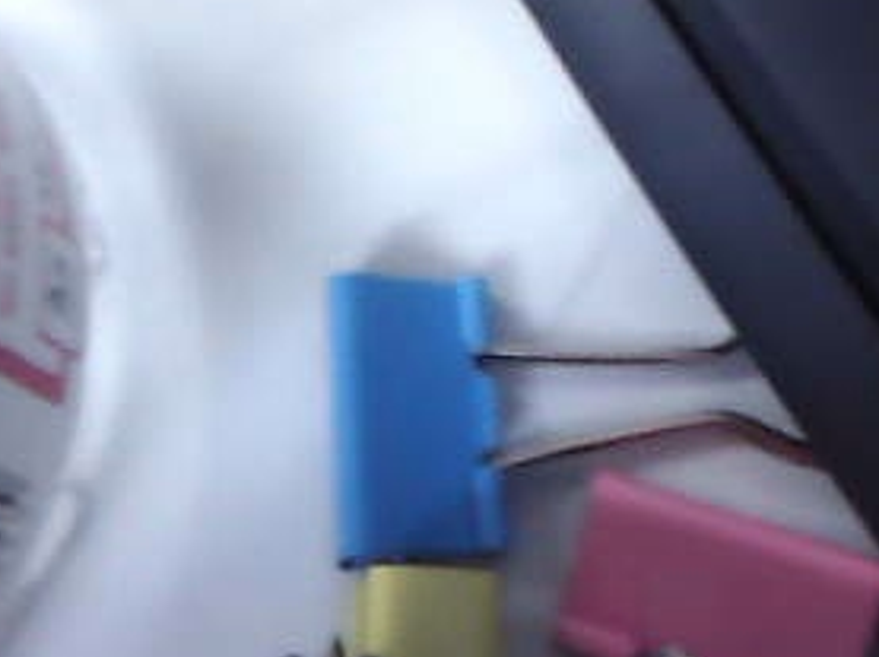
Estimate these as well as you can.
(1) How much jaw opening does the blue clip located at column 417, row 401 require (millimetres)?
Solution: 15 millimetres
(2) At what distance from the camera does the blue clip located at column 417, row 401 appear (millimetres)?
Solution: 131 millimetres
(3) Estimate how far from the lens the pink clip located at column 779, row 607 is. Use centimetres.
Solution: 12.1 centimetres
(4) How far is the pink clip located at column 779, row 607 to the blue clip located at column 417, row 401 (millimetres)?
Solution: 36 millimetres
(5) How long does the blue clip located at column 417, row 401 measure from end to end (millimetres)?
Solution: 25 millimetres
